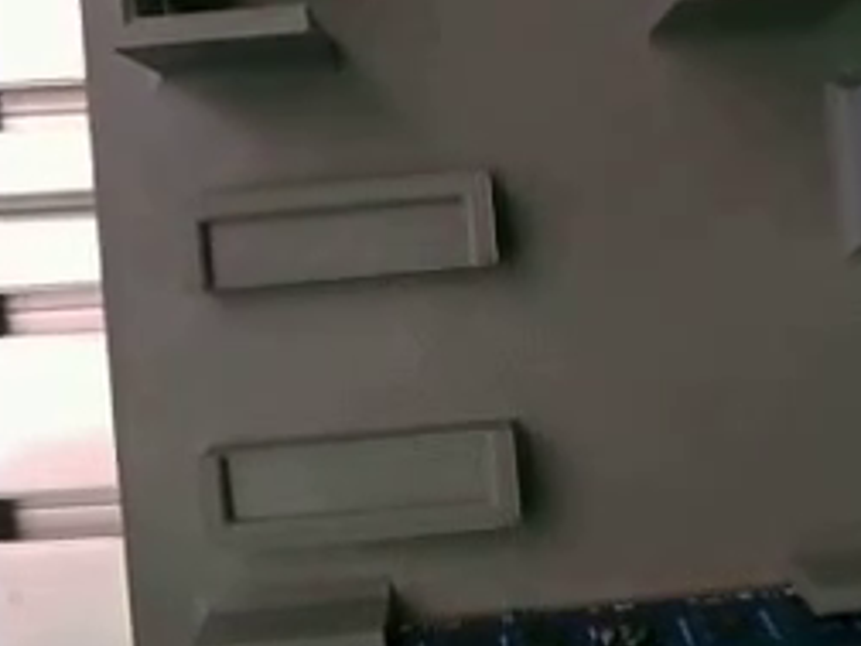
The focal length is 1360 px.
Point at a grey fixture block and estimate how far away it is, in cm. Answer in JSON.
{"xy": [370, 227], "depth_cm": 24.9}
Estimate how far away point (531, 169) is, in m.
0.259
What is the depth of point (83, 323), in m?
0.265
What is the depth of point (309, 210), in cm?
24.8
